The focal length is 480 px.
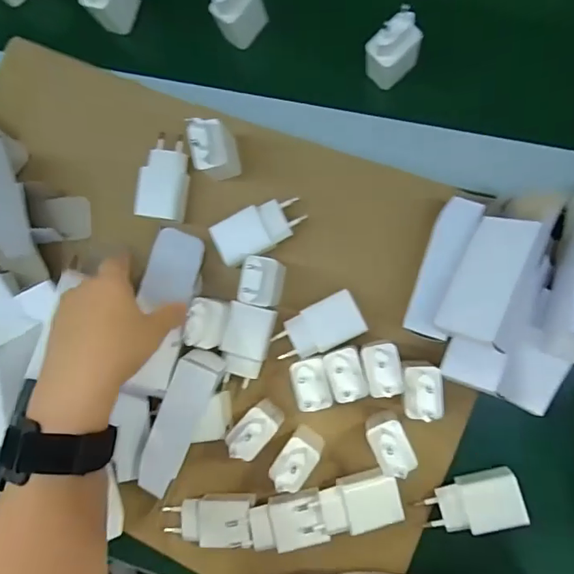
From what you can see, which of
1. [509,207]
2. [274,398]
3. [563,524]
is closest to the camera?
[509,207]

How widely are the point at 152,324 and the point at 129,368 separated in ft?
0.119

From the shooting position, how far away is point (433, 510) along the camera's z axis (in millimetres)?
397

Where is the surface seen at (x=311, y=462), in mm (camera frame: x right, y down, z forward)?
(19, 137, 375)

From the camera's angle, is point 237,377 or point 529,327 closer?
point 529,327

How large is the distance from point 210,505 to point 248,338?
0.148 m

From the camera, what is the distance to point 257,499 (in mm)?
427

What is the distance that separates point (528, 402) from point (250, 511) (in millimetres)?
239

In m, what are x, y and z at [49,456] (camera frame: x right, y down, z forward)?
(-0.134, 0.096, 0.271)

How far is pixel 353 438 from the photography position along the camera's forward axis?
42.1cm

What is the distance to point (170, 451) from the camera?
1.225 feet

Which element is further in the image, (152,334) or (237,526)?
(237,526)

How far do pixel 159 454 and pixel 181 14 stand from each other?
46.5 centimetres

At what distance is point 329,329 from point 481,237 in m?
0.137

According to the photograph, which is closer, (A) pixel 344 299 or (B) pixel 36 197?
(A) pixel 344 299

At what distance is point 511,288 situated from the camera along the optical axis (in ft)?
1.057

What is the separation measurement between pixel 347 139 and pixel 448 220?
164 millimetres

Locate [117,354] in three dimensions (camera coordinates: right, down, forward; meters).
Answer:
(-0.108, 0.043, 0.305)

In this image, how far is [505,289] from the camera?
32.4cm

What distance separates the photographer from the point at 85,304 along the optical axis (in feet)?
1.033

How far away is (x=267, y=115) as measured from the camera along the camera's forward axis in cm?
46.8

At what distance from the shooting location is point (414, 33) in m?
0.388

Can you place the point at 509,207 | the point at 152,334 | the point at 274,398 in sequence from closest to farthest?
the point at 152,334 → the point at 509,207 → the point at 274,398
